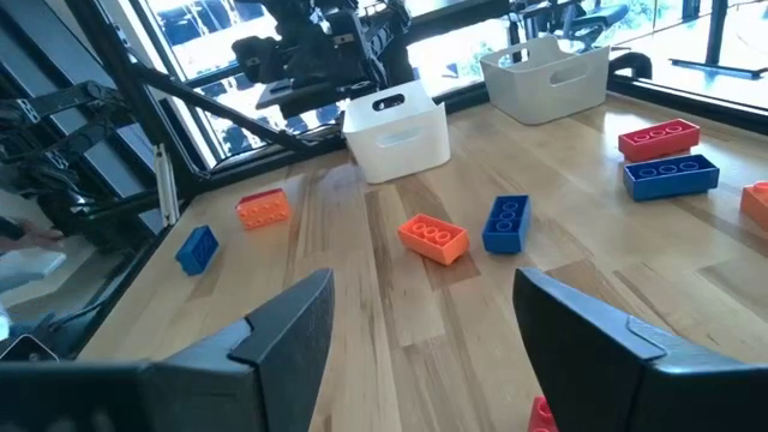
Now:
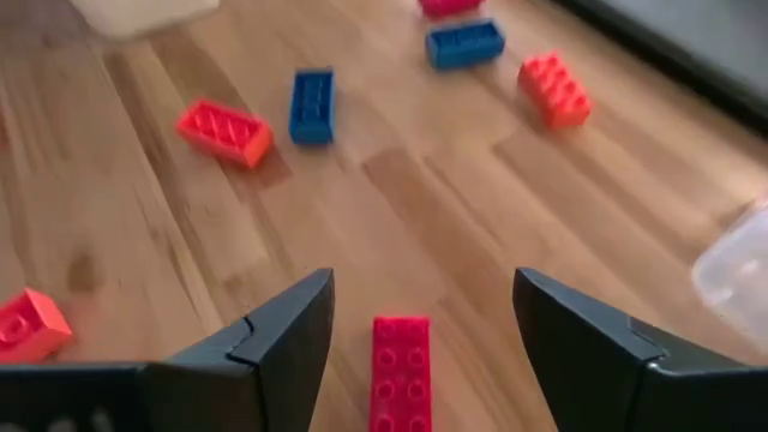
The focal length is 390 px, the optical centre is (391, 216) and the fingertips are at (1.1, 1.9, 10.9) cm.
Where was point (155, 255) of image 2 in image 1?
[359, 318]
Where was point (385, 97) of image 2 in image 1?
[579, 222]
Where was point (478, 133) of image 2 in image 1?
[683, 256]
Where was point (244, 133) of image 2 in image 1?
[446, 237]
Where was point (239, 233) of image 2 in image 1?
[425, 312]
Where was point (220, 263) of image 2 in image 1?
[404, 332]
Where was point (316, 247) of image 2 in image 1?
[488, 332]
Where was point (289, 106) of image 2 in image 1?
[486, 220]
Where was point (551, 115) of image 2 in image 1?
out of view
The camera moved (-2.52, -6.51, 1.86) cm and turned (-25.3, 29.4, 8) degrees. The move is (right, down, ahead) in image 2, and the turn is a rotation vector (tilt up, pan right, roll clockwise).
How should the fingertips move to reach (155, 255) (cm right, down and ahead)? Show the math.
Same point in image 1: (359, 318)
Lens distortion: small
Without the rotation = (359, 318) rotated by (25.3, -29.4, -8) degrees = (133, 162)
Shift in y = 162 - 255 = -93 px
Pixels from centre = 162 - 216 = -54 px
Depth = (focal length × move down - pixels from centre × move ahead) / shift = (390 × (-6.51) - (-54) × 1.86) / (-93) = (-2538.9 - (-100.44)) / (-93) = -2438.46 / (-93) = 26.2 cm
Right of the camera ≈ -16.1 cm
Down from the camera ≈ 2.6 cm
From the fingertips = (right, down, depth) - fingertips = (-16.1, 2.6, 26.2) - (1.1, 1.9, 10.9) = (-17.2, 0.7, 15.3) cm
If I closed now, would that point be between the fingertips? no
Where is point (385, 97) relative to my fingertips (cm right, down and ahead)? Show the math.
Same point in image 1: (579, 222)
Lens distortion: small
Without the rotation = (579, 222) rotated by (25.3, -29.4, -8) degrees = (357, 31)
Shift in y = 31 - 97 = -66 px
Pixels from centre = 31 - 216 = -185 px
Depth = (focal length × move down - pixels from centre × move ahead) / shift = (390 × (-6.51) - (-185) × 1.86) / (-66) = (-2538.9 - (-344.1)) / (-66) = -2194.8 / (-66) = 33.3 cm
Right of the camera = (x - centre x) × depth / focal length = (385 - 391) × 33.3 / 390 = -0.5 cm
Down from the camera = (y - centre y) × depth / focal length = (97 - 216) × 33.3 / 390 = -10.2 cm
From the fingertips = (right, down, depth) - fingertips = (-0.5, -10.2, 33.3) - (1.1, 1.9, 10.9) = (-1.6, -12.1, 22.4) cm
If I closed now, would that point be between the fingertips? no
